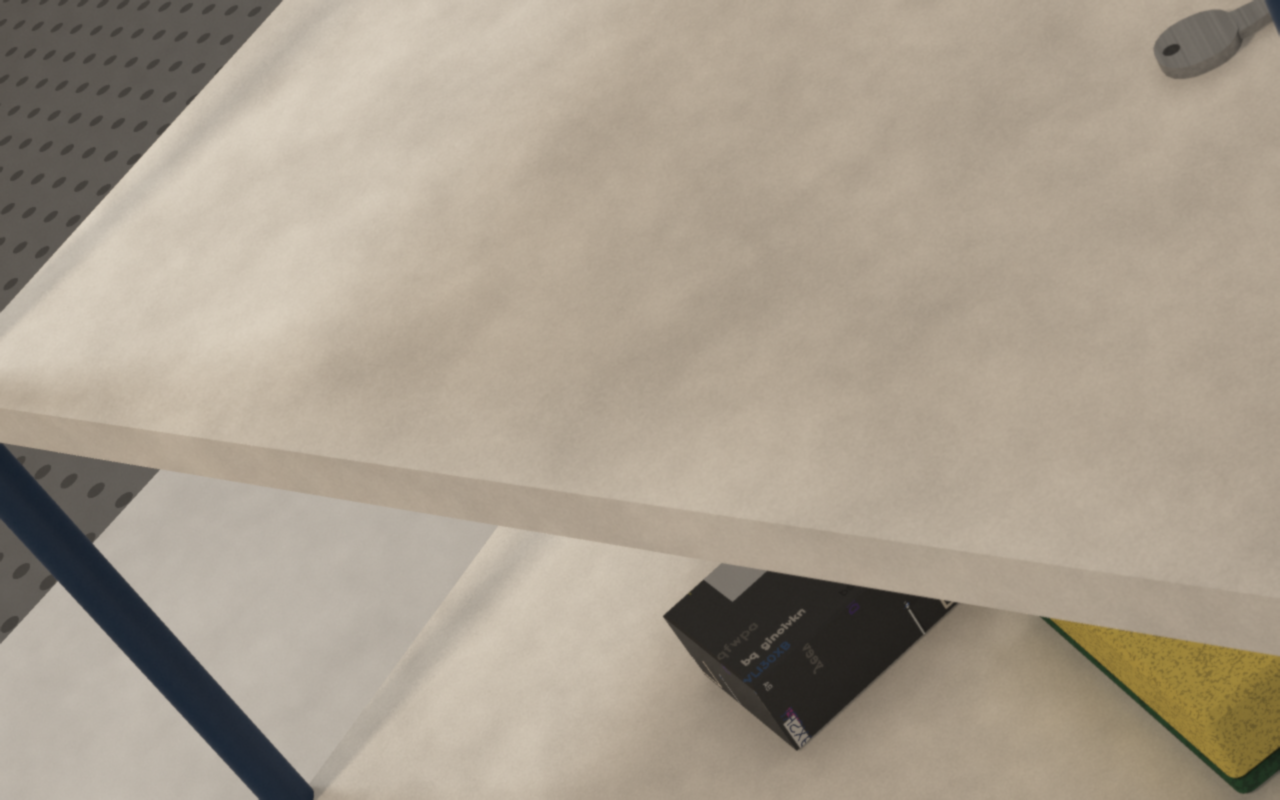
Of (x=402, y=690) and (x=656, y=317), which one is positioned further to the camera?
(x=402, y=690)

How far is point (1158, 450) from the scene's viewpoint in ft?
1.48

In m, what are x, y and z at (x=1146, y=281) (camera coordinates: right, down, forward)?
(0.100, -0.023, 0.488)

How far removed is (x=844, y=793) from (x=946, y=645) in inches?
2.21

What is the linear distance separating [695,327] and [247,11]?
2.69 m

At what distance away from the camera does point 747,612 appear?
2.419 ft

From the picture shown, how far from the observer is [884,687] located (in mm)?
731

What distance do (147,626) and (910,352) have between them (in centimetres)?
34.4

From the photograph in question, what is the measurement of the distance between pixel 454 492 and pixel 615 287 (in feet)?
0.20

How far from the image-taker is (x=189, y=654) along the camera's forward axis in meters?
0.78

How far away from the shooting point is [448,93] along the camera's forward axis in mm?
693

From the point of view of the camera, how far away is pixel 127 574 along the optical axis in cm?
101.3

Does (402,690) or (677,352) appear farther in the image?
(402,690)

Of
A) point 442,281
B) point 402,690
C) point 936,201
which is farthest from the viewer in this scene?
point 402,690

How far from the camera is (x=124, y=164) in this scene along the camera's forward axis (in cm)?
299.3

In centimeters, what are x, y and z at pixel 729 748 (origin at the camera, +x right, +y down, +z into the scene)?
(2.7, 10.5, 74.4)

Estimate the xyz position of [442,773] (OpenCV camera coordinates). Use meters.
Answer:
(-0.064, 0.121, 0.800)

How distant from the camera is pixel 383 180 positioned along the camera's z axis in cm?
67.4

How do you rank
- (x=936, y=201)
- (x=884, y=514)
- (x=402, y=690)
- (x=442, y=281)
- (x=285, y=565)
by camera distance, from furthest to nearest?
(x=285, y=565) → (x=402, y=690) → (x=442, y=281) → (x=936, y=201) → (x=884, y=514)

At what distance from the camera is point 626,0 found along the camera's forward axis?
2.234 feet

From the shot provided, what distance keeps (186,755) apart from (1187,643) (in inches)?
16.13

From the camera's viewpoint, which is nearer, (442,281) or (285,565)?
(442,281)

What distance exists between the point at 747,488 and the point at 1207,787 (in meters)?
0.21
